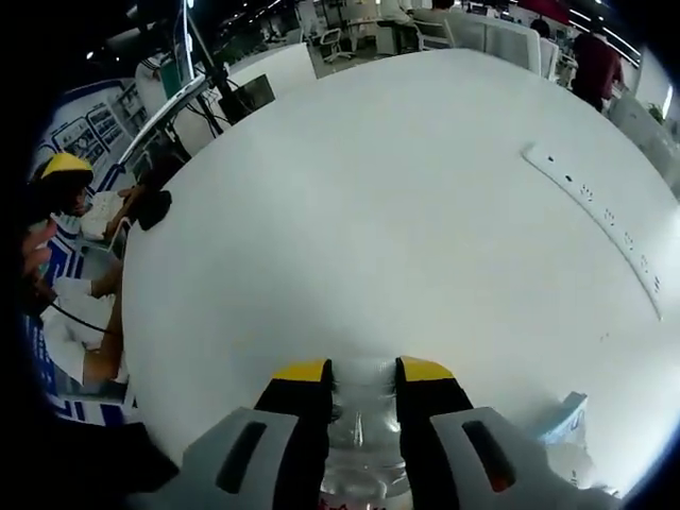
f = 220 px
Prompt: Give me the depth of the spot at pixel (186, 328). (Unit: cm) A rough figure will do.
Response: 17 cm.

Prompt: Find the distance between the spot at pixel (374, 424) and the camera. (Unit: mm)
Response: It's 96 mm away.

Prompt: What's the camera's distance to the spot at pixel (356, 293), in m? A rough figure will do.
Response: Maybe 0.16 m.

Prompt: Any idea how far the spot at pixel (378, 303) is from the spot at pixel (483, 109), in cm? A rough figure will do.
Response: My estimate is 33 cm.

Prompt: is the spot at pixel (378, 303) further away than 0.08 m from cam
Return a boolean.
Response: true

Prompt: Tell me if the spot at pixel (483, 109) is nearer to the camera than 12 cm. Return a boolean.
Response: false

